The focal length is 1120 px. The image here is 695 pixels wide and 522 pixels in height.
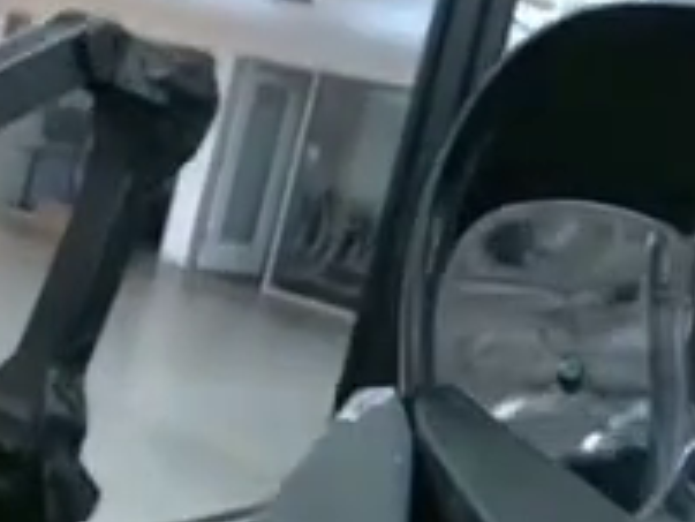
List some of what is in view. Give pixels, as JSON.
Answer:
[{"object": "small black plate", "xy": [665, 357]}]

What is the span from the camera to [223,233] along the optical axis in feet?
14.824

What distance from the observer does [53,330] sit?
0.765 meters

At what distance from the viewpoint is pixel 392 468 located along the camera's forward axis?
8.5 centimetres

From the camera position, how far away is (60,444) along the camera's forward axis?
74.9 cm

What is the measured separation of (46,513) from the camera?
2.411 ft

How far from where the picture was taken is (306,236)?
4.469 metres

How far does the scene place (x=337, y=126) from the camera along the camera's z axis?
14.596 ft

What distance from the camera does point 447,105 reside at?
0.626 metres
